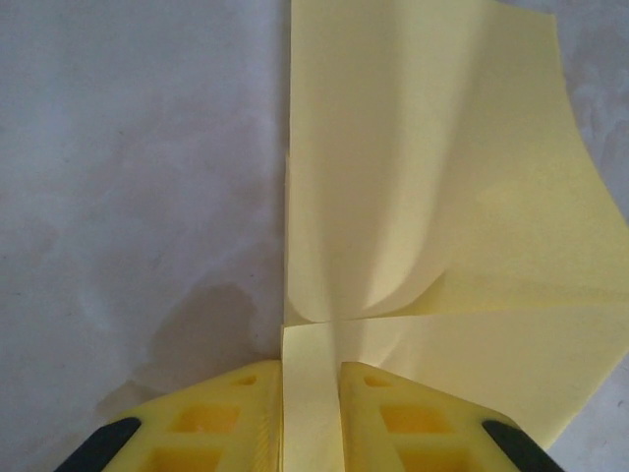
- farther from viewpoint point 597,187 vs the yellow sheet @ 423,187: point 597,187
- point 102,385 z-depth: 82mm
- farther from camera (point 290,358 vs point 169,416): point 290,358
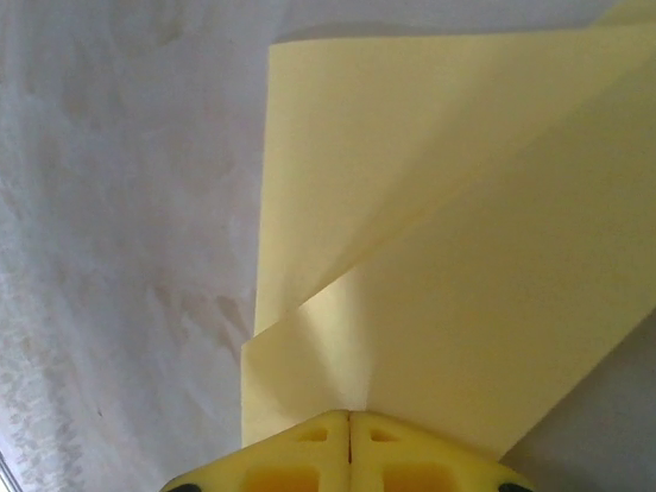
- farther from viewpoint the paper @ 477,241 vs point 314,403: point 314,403
- point 5,221 z-depth: 267mm
- farther from camera (point 398,468 vs point 84,11): point 84,11
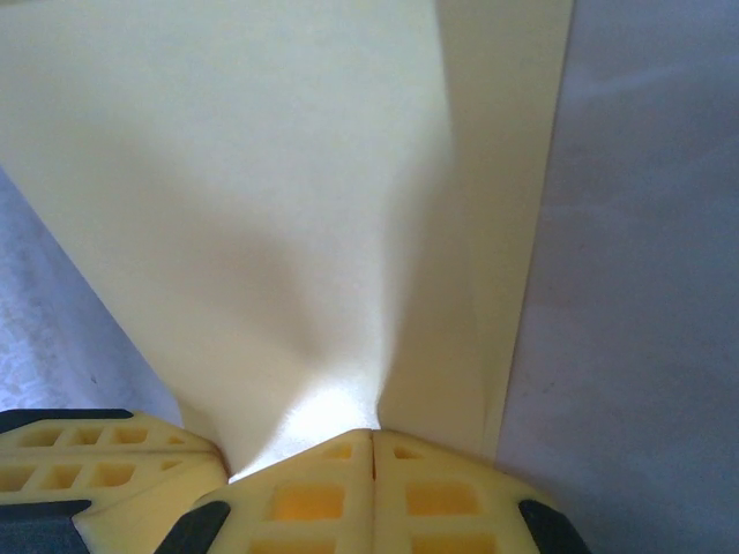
- farther from viewpoint point 114,509 vs point 241,167: point 114,509
- the paper @ 290,196 z-depth: 83mm
- farther from camera (point 118,156 vs point 360,448): point 118,156
